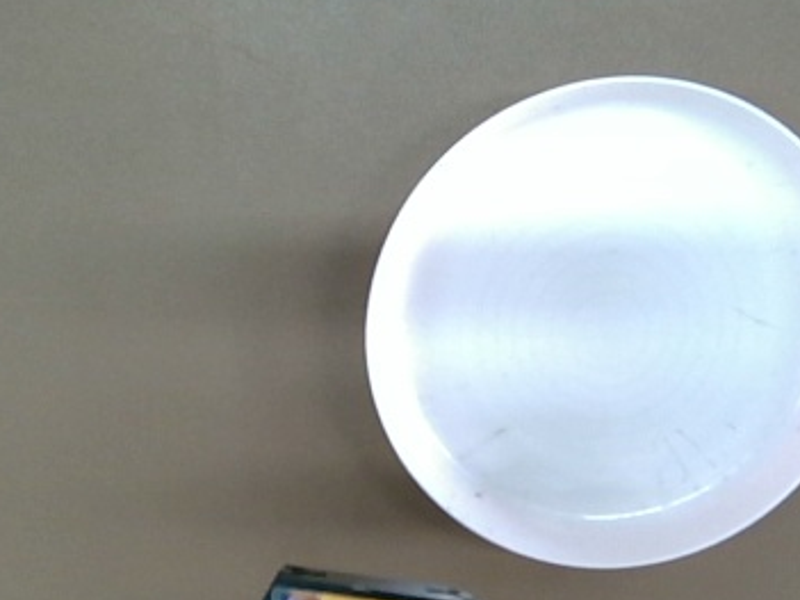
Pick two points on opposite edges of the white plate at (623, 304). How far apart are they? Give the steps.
True size ~ 18.6 cm
Opposite edges: (618, 78), (618, 566)
Size in pixels = 566 - 78 = 488 px
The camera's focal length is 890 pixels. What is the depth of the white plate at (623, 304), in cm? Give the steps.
Depth = focal length * true size / size in pixels = 890 * 18.6 / 488 = 33.9 cm
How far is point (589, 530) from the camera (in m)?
0.361
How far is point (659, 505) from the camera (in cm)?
36.1
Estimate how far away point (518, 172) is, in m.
0.320
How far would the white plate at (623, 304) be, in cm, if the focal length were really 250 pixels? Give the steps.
Depth = focal length * true size / size in pixels = 250 * 18.6 / 488 = 9.5 cm
